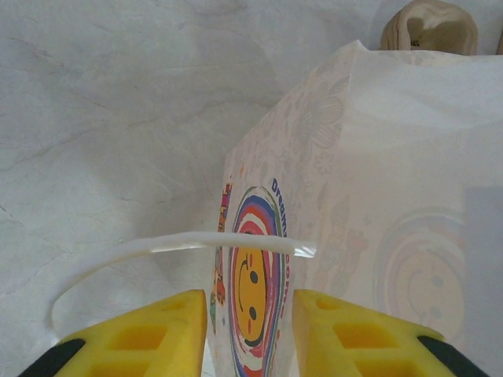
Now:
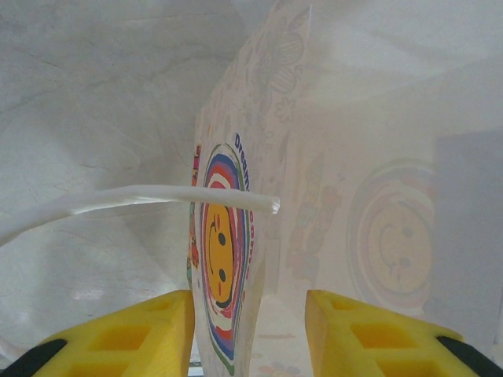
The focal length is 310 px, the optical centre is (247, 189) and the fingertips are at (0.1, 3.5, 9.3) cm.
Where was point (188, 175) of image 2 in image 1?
[216, 211]
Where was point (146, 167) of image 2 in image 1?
[177, 202]
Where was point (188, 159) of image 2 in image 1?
[217, 195]
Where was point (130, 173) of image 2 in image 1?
[162, 206]
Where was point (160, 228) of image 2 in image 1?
[186, 262]
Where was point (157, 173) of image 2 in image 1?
[187, 207]
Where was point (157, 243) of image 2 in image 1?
[182, 277]
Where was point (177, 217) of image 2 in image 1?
[203, 252]
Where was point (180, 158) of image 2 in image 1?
[210, 194]
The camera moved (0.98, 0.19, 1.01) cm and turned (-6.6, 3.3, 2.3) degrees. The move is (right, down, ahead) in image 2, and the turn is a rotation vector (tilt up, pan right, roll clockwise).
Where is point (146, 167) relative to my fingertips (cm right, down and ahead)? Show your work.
Match in image 1: (177, 202)
Lens distortion: small
With the camera's turn undone = (177, 202) rotated by (6.6, -3.3, -2.3) degrees = (158, 169)
Shift in x = 158 - 146 = 12 px
Pixels from centre = 158 - 247 = -89 px
Depth = (focal length * move right - pixels from centre * move ahead) / shift = (310 * 0.98 - (-89) * 1.01) / 12 = (303.8 - (-89.89)) / 12 = 393.69 / 12 = 32.8 cm
Right of the camera = (x - centre x) * depth / focal length = (146 - 247) * 32.8 / 310 = -10.7 cm
Down from the camera = (y - centre y) * depth / focal length = (167 - 189) * 32.8 / 310 = -2.3 cm
From the fingertips = (right, down, depth) - fingertips = (-10.7, -2.3, 32.8) - (0.1, 3.5, 9.3) = (-10.8, -5.8, 23.5) cm
Between the fingers? no
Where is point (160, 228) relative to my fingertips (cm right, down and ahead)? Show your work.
Match in image 1: (186, 262)
Lens distortion: small
With the camera's turn undone = (186, 262) rotated by (6.6, -3.3, -2.3) degrees = (171, 229)
Shift in x = 171 - 160 = 11 px
Pixels from centre = 171 - 247 = -76 px
Depth = (focal length * move right - pixels from centre * move ahead) / shift = (310 * 0.98 - (-76) * 1.01) / 11 = (303.8 - (-76.76)) / 11 = 380.56 / 11 = 34.6 cm
Right of the camera = (x - centre x) * depth / focal length = (160 - 247) * 34.6 / 310 = -9.7 cm
Down from the camera = (y - centre y) * depth / focal length = (228 - 189) * 34.6 / 310 = 4.4 cm
From the fingertips = (right, down, depth) - fingertips = (-9.7, 4.4, 34.6) - (0.1, 3.5, 9.3) = (-9.8, 0.9, 25.3) cm
Between the fingers? no
